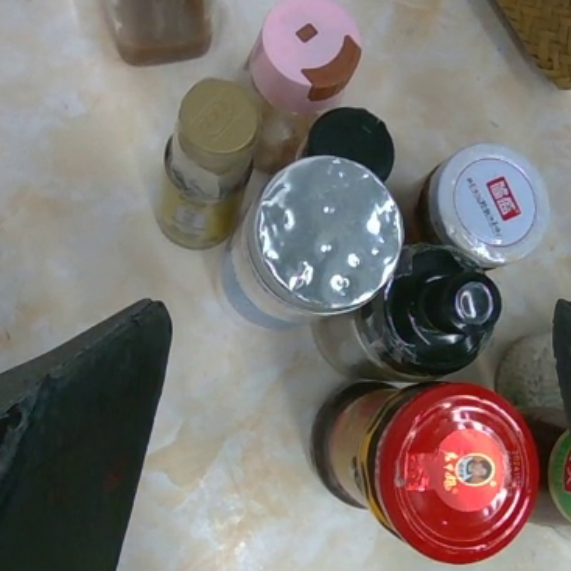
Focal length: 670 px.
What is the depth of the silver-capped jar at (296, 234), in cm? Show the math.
Real size ≈ 5.3 cm
Edge pixels: (258, 196), (364, 302)
Size in the image = √((364 − 258)² + (302 − 196)²) = 150 px
Depth = focal length × real size / size in the image = 670 × 5.3 / 150 = 23.7 cm
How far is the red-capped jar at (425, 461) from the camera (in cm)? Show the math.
Real size ≈ 6.2 cm
Edge pixels: (384, 524), (477, 386)
Size in the image = √((477 − 384)² + (524 − 386)²) = 166 px
Depth = focal length × real size / size in the image = 670 × 6.2 / 166 = 25.0 cm
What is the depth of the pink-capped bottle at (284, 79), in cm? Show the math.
Real size ≈ 4.5 cm
Edge pixels: (248, 63), (337, 104)
Size in the image = √((337 − 248)² + (104 − 63)²) = 98 px
Depth = focal length × real size / size in the image = 670 × 4.5 / 98 = 30.8 cm
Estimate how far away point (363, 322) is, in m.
0.301
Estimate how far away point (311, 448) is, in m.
0.363
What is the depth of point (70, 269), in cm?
35.7
